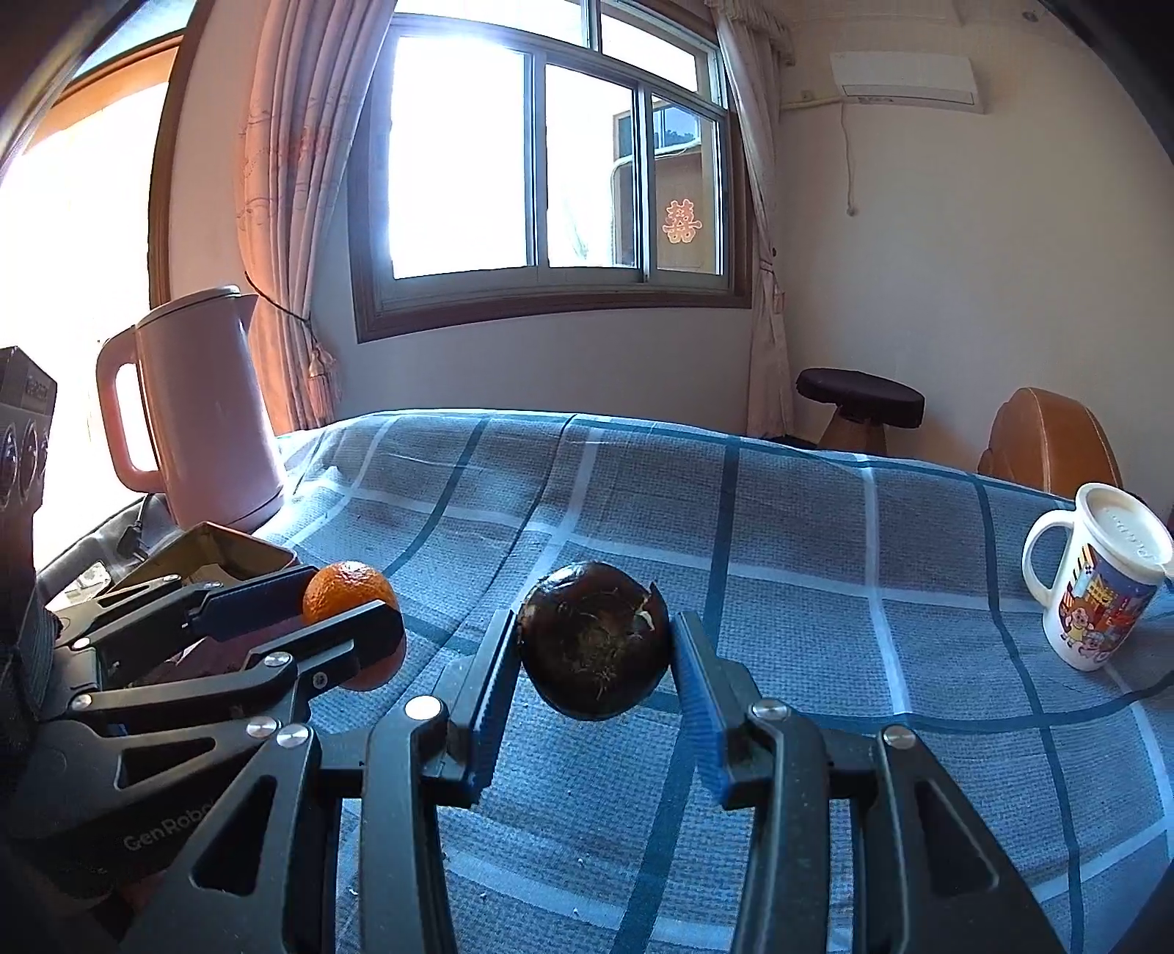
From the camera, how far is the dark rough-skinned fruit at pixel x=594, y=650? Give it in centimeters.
10.6
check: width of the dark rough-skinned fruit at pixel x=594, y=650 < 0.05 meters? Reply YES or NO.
YES
